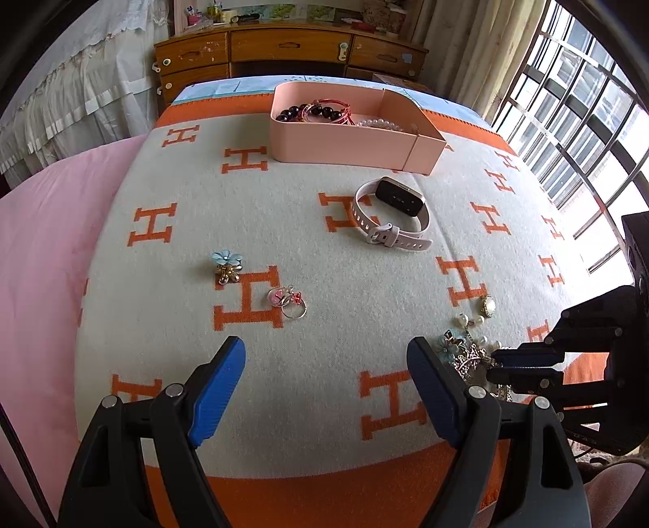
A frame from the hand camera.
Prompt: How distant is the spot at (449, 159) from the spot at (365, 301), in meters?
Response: It comes to 0.247 m.

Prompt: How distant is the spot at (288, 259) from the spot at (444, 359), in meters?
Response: It comes to 0.132 m.

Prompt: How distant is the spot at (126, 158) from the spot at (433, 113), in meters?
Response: It comes to 0.649 m.

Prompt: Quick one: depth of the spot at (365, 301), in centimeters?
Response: It's 16.9 cm away.

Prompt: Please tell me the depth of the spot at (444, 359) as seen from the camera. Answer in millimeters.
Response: It's 153 mm away.

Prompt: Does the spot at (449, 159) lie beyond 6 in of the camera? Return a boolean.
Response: True

